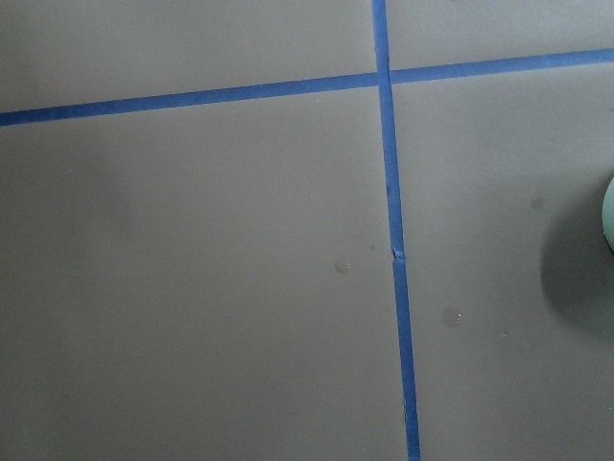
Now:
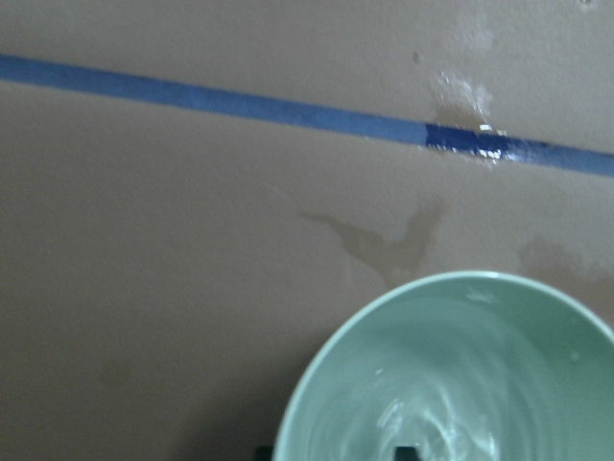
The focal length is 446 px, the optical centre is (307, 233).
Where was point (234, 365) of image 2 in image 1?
[590, 190]
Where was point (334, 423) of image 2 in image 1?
out of view
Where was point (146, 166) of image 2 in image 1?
[530, 104]
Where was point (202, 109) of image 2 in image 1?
[552, 68]
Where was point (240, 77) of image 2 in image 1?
[567, 46]
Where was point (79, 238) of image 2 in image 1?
[507, 146]
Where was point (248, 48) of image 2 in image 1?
[569, 29]
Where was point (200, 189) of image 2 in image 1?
[558, 109]
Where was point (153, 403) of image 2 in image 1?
[557, 213]
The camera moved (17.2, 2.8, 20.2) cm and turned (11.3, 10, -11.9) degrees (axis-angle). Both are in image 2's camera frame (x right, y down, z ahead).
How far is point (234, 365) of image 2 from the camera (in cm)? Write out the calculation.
Match in image 1: (590, 190)
Lens distortion: small
With the camera's turn undone = (590, 190) rotated by (-11.3, -10, 11.9) degrees = (488, 325)
Parallax in x = 488 − 234 = 254 px
Pixels from centre = 488 − 307 = 181 px
Depth = (focal length × move right − pixels from centre × move ahead) / parallax = (446 × 17.2 − 181 × 20.2) / 254 = (7671.2 − 3656.2) / 254 = 4015 / 254 = 15.8 cm
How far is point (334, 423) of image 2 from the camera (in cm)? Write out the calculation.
Match in image 1: out of view, so can't triangulate
Depth by eye ≈ 16.2 cm
